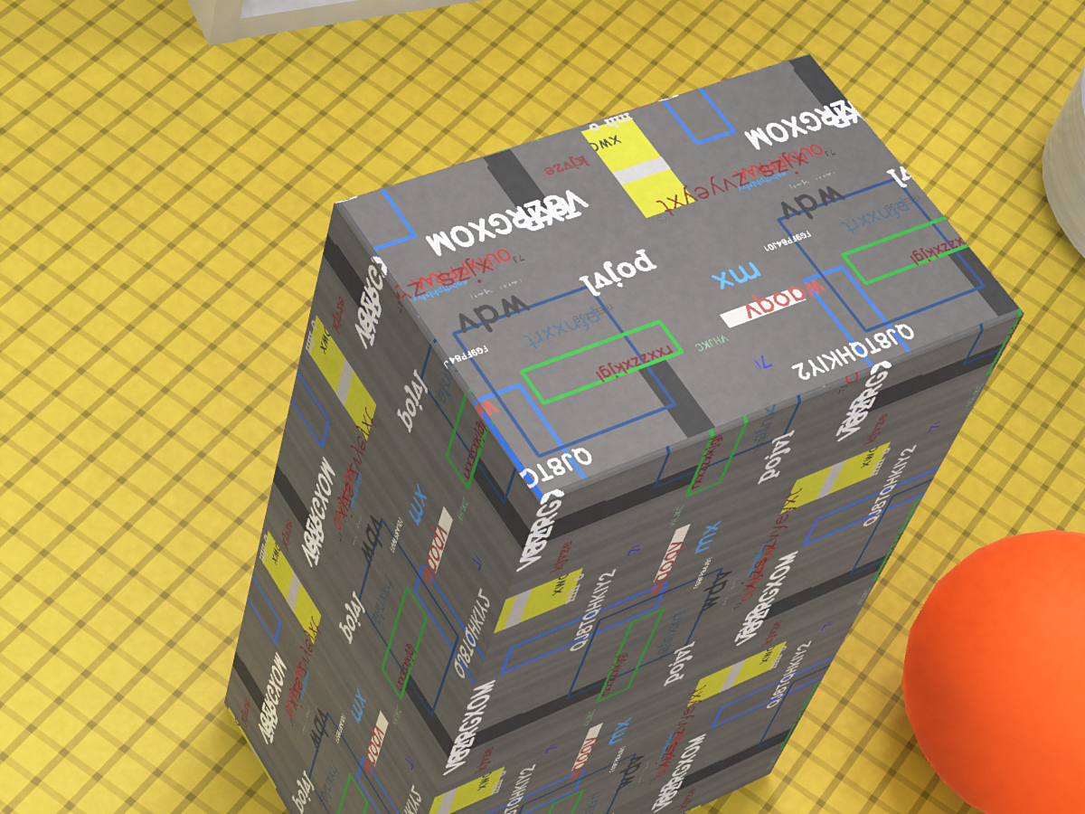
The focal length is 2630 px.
(1) Depth of the box at pixel column 603, row 458 from the viewer? Answer in cm. Format: JSON
Solution: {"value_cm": 38.8}
(2) How far apart, point to point, are point column 743, row 284 and the box at pixel column 603, row 458? Answer in cm. Format: JSON
Solution: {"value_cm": 4.4}
(3) Along the viewing direction, how far away is point column 997, row 487? Answer in cm. Format: JSON
Solution: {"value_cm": 60.3}
(4) For my depth test, please say which of point column 4, row 55 and point column 247, row 678 is the farther object. Format: JSON
Solution: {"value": "point column 4, row 55"}
(5) the depth at point column 259, row 665? Answer in cm. Format: JSON
Solution: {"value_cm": 50.2}
